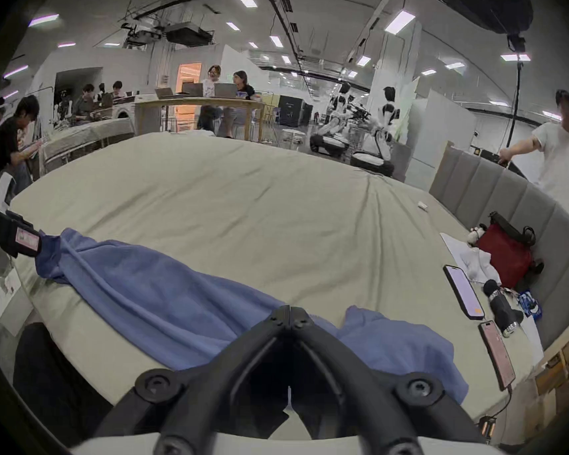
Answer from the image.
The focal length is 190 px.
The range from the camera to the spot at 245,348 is 6.6 centimetres.
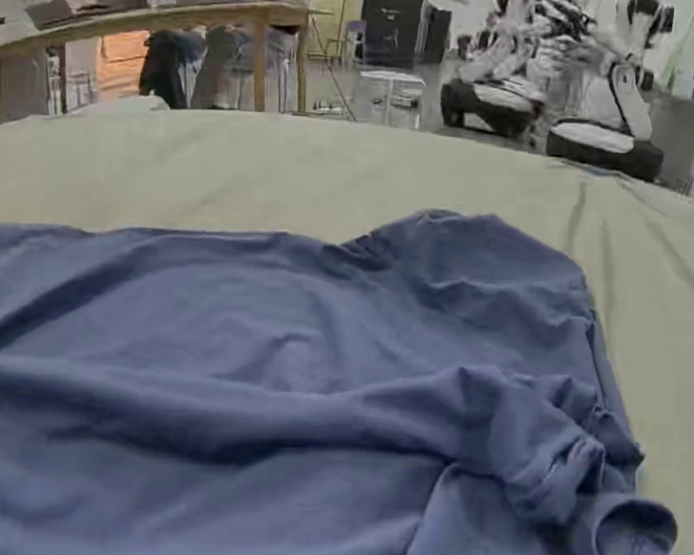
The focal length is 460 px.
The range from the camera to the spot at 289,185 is 56.5 centimetres.
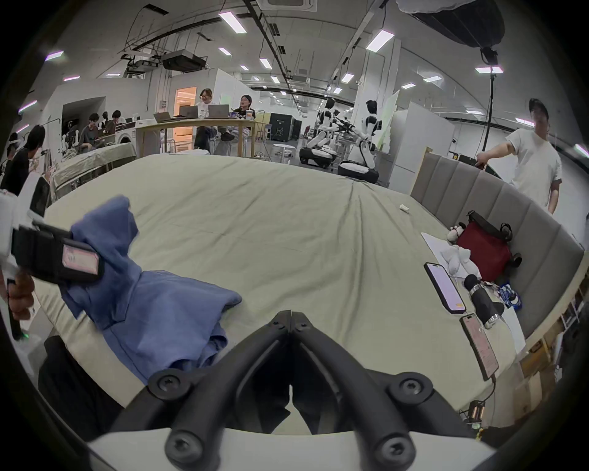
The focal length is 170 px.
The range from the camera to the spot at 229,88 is 535.3 centimetres.
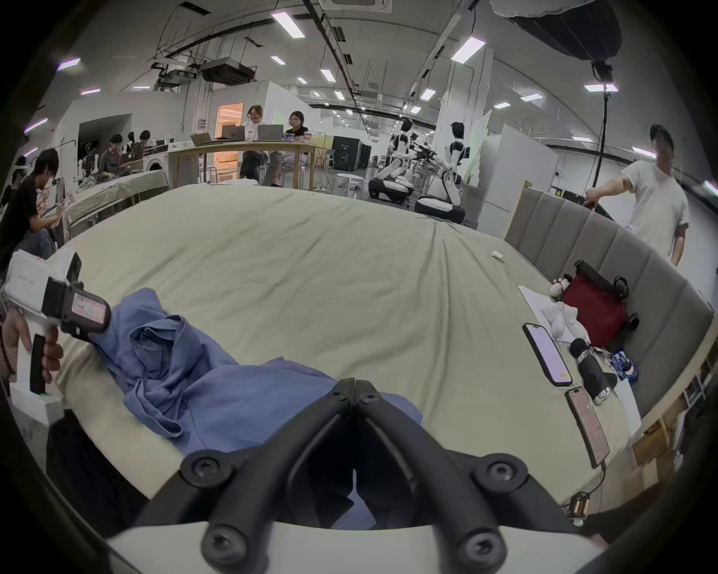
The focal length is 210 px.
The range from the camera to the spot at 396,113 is 632.0 centimetres.
